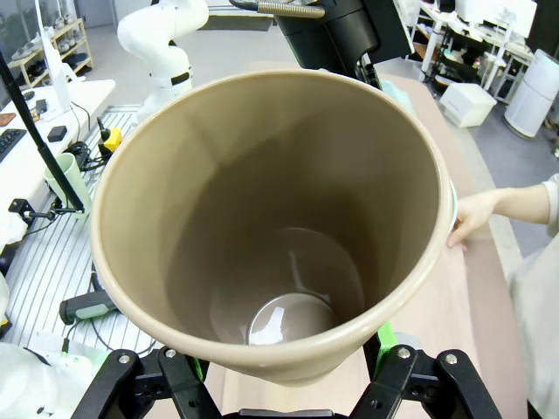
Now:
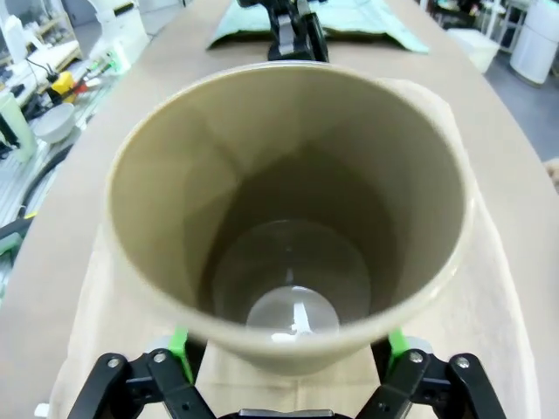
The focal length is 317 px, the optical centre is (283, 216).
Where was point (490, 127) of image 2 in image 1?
[480, 263]
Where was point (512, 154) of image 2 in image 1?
[490, 286]
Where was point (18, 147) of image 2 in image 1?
[83, 211]
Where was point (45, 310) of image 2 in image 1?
hidden
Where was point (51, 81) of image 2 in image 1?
[102, 138]
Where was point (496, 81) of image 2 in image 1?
[488, 133]
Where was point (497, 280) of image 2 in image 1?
hidden
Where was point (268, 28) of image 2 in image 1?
hidden
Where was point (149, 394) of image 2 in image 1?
on the gripper
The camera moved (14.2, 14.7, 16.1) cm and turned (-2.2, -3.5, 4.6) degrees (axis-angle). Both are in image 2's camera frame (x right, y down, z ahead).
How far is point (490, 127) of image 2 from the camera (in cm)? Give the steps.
Match in image 1: (480, 263)
Lens distortion: too large to triangulate
Estimated depth: about 32.4 cm
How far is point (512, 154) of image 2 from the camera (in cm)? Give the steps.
Match in image 1: (490, 286)
Lens distortion: too large to triangulate
Estimated depth: about 29.6 cm
